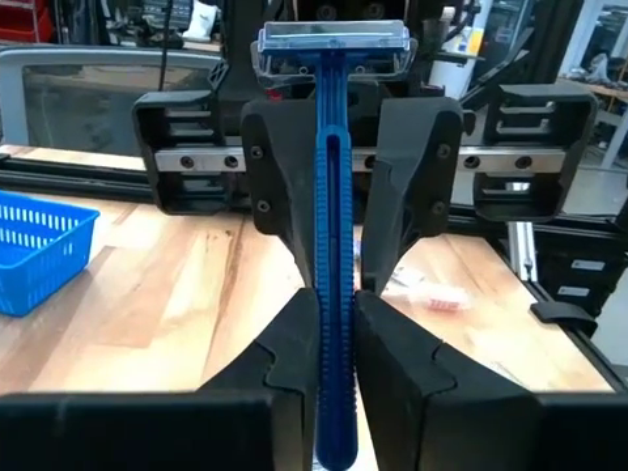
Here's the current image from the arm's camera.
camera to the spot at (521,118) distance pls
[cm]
17.5
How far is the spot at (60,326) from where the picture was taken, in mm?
331
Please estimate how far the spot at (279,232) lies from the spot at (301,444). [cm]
12.3
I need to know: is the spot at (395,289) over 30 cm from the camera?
yes
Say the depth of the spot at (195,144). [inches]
7.5
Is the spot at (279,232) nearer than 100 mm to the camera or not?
no
